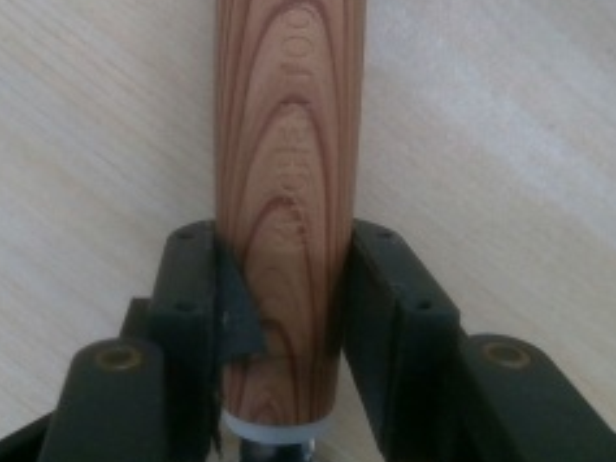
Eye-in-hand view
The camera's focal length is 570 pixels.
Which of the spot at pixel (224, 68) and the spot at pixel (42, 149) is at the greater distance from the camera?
the spot at pixel (42, 149)
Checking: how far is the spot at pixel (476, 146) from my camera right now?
about 12.9 centimeters
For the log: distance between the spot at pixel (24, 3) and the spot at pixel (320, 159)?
about 7.6 centimeters
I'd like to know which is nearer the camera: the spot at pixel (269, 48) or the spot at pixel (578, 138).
the spot at pixel (269, 48)
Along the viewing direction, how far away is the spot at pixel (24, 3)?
about 11.2 centimeters
